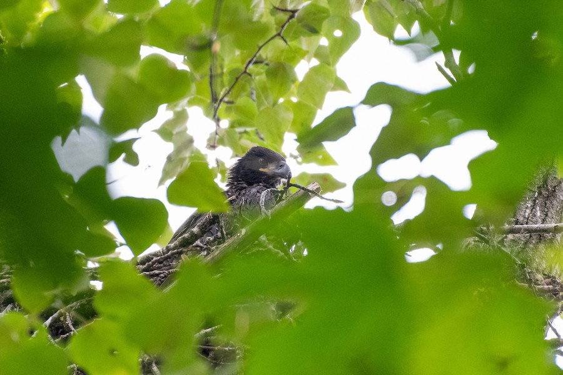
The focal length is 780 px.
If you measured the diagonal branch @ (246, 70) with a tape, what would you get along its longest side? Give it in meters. I'd say 0.290 meters.
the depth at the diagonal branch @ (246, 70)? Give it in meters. I'd estimate 1.480 meters.
